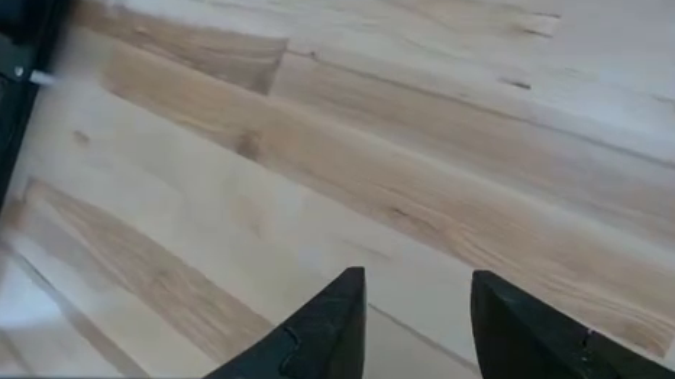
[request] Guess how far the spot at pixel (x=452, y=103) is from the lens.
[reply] approximately 25.2 centimeters
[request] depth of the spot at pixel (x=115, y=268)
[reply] approximately 39.0 centimeters
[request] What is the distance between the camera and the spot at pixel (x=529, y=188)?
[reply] approximately 22.4 centimeters
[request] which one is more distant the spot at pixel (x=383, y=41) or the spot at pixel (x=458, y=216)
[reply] the spot at pixel (x=383, y=41)
